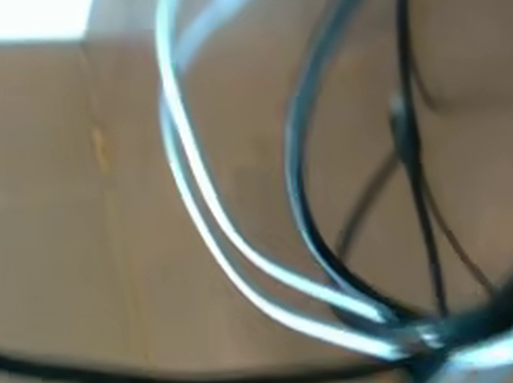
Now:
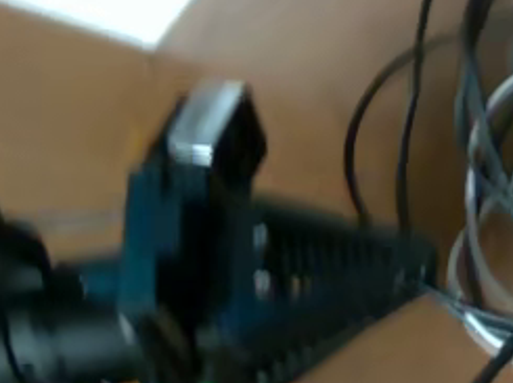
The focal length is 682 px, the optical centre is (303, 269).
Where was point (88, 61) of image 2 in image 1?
[20, 76]
